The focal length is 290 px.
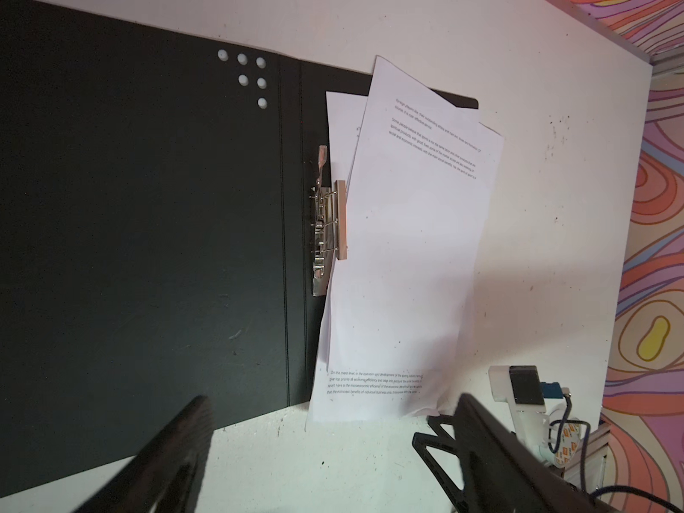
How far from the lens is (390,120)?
1.001 ft

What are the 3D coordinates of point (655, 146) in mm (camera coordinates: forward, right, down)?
(622, 646, -213)

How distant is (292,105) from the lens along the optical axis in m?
0.253

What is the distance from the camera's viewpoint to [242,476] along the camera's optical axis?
27.7 centimetres

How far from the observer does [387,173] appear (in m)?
0.311

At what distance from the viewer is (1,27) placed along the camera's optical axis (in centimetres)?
16.2

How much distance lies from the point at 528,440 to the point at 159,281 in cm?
36.8

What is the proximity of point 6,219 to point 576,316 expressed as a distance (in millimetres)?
763

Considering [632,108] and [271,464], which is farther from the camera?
[632,108]

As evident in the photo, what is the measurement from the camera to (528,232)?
44.8 centimetres

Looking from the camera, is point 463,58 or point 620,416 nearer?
point 463,58

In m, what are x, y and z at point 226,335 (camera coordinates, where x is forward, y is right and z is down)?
(0.251, -0.104, 0.066)

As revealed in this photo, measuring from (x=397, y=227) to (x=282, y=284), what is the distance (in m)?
0.142

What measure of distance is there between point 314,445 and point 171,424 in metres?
0.281

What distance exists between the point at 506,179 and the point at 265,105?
338 mm

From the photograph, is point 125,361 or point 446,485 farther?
point 446,485

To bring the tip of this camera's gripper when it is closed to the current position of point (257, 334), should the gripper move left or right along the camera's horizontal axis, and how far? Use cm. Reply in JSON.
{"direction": "left", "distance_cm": 7.4}

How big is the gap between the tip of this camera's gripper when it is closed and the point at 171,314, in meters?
0.189

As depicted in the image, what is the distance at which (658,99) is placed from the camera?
2.014 ft

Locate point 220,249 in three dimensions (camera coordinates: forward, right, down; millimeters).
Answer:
(239, -104, -6)

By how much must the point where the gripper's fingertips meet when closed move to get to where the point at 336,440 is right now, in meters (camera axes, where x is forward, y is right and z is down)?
(0.232, -0.001, 0.146)

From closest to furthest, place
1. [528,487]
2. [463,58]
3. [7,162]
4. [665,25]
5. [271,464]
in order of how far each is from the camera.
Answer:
[528,487], [7,162], [271,464], [463,58], [665,25]

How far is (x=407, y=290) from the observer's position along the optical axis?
1.133 ft

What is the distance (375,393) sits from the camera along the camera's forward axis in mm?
345

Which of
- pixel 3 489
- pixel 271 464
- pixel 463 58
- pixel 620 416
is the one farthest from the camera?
pixel 620 416

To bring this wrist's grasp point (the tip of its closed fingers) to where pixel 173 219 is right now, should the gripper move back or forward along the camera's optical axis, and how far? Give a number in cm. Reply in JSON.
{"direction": "forward", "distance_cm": 12.5}

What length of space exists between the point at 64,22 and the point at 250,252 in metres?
0.187
